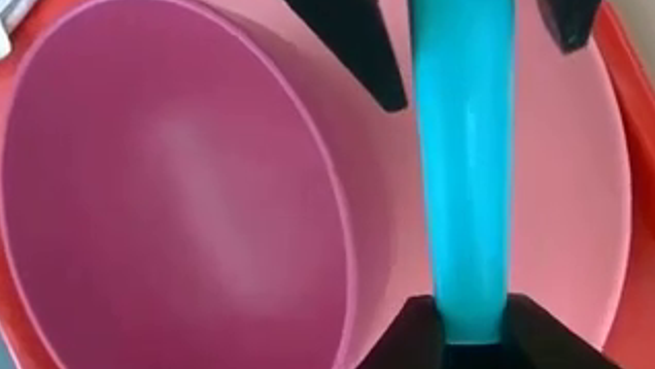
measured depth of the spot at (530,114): 8.1 in
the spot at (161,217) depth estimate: 10.5 in
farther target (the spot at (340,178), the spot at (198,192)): The spot at (198,192)
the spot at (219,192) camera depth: 10.4 in
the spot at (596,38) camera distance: 7.4 in
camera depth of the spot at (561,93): 7.7 in
